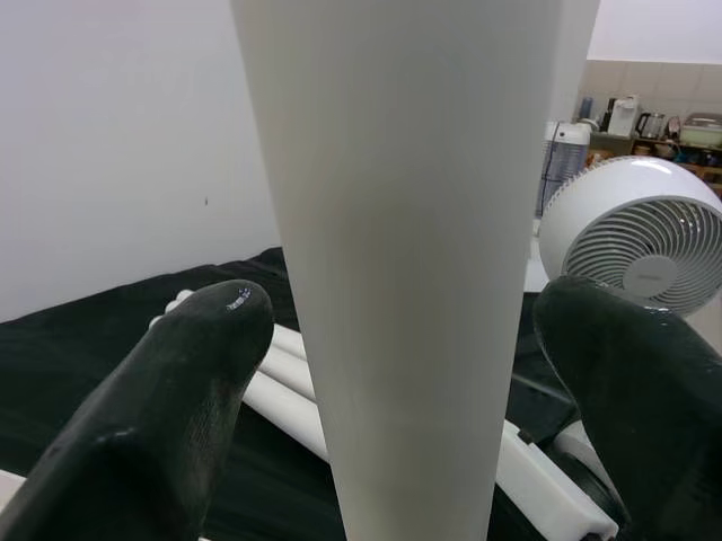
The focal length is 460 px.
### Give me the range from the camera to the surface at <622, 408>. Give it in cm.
7.2 centimetres

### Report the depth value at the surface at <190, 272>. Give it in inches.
27.1 inches

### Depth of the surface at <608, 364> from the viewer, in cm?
7.6 centimetres

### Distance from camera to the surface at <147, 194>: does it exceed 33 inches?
no

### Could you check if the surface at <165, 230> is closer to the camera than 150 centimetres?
yes

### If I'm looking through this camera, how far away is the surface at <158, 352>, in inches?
2.6 inches

